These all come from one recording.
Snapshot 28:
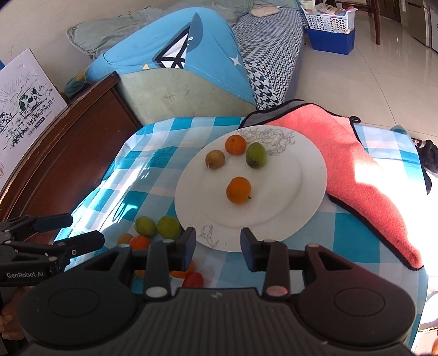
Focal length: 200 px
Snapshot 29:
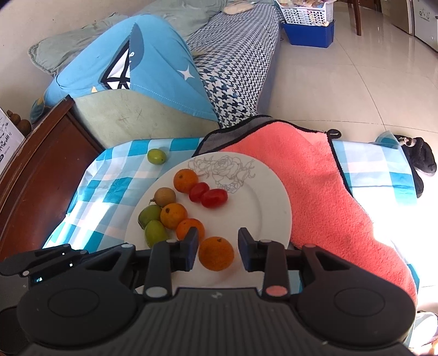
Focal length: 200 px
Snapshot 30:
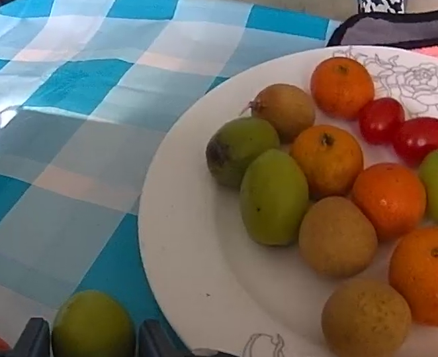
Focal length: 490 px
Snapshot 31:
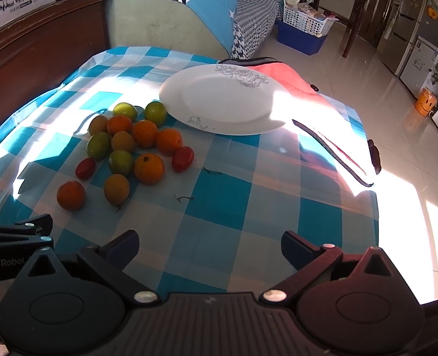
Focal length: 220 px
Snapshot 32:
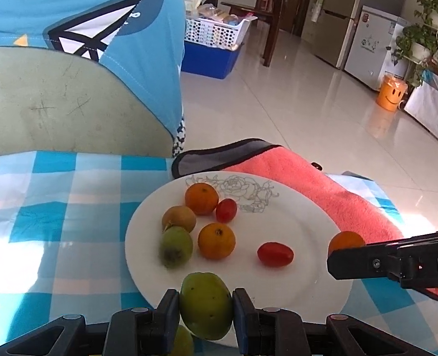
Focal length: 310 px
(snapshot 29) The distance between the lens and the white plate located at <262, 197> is 21 centimetres.
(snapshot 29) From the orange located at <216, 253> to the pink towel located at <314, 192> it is 11 centimetres.
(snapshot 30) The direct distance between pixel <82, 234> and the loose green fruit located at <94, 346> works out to 9 centimetres.
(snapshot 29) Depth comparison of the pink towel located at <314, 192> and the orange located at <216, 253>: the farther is the pink towel.
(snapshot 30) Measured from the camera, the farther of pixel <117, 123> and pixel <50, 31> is pixel <50, 31>.
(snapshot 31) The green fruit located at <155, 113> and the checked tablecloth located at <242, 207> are 15 centimetres apart.
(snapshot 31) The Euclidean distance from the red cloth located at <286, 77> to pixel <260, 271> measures 33 centimetres.
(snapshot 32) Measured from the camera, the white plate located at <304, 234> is 30 centimetres away.
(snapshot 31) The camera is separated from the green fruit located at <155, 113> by 25 centimetres.
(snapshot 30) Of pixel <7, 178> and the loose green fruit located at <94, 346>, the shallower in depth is the loose green fruit located at <94, 346>.
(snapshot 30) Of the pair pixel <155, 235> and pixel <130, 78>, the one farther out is pixel <130, 78>.
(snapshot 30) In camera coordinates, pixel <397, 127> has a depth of 21 centimetres.
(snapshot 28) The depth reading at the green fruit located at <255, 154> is 26 centimetres.
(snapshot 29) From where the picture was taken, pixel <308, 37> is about 111 centimetres away.
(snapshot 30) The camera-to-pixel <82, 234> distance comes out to 21 centimetres.
